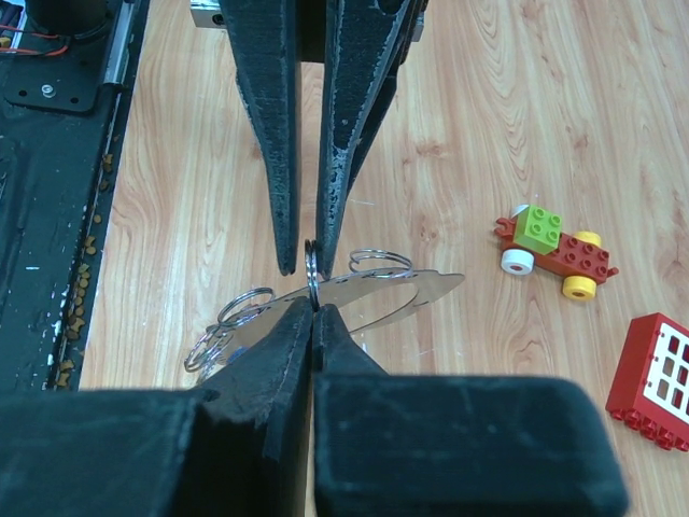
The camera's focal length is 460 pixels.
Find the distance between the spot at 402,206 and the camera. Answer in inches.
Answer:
16.9 inches.
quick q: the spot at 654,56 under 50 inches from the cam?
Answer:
Yes.
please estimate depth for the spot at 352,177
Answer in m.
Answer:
0.149 meters.
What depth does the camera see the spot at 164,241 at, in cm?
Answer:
37.0 centimeters.
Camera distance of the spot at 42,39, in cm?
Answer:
39.3 centimeters.
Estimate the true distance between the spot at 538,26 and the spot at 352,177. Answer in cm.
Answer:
53.2 centimeters.
